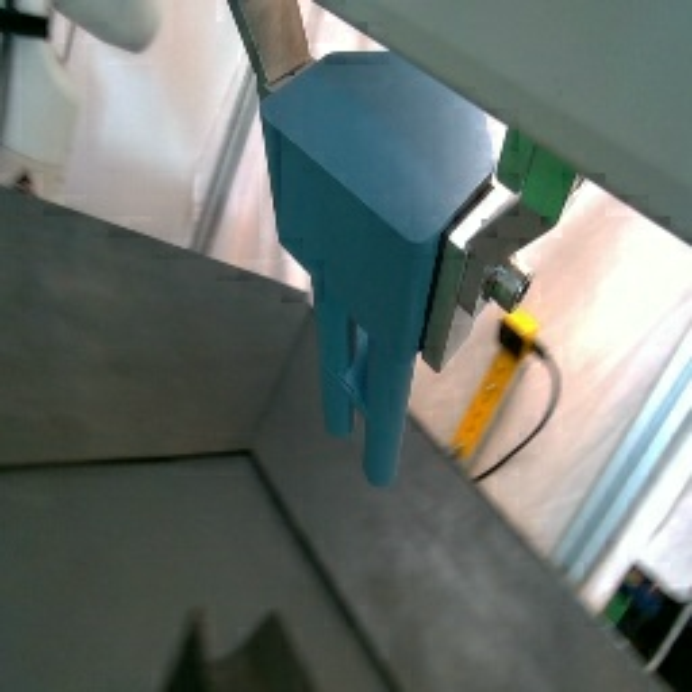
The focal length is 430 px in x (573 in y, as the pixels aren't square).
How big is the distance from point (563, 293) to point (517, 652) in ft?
1.174

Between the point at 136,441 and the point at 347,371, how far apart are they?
15.30 inches

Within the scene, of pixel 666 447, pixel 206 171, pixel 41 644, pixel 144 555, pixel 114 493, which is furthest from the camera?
pixel 206 171

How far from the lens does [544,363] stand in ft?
1.985

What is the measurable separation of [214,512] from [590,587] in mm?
465

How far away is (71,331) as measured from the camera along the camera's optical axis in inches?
17.57

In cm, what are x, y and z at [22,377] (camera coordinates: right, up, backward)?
(-30.7, -2.1, -40.8)

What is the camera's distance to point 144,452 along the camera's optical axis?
496mm

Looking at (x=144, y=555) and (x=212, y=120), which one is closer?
(x=144, y=555)

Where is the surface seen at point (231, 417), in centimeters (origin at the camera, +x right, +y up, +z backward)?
(-15.1, -7.3, -59.7)

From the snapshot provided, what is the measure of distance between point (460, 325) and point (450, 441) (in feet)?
1.742

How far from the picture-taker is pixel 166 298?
0.536 m

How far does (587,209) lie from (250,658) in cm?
59.3

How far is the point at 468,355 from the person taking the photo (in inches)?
26.24

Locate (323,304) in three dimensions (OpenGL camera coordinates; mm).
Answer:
(-6, 13, -164)

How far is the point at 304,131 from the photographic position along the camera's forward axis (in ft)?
0.421

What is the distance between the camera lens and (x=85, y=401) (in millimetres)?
450

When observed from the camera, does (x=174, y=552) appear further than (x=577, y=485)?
No

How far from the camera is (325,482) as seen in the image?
57.6 centimetres

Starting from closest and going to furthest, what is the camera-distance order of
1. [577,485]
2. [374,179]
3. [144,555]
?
[374,179] < [144,555] < [577,485]

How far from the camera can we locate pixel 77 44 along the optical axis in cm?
85.5

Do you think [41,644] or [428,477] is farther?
[428,477]

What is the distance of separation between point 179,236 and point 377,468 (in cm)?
101.4
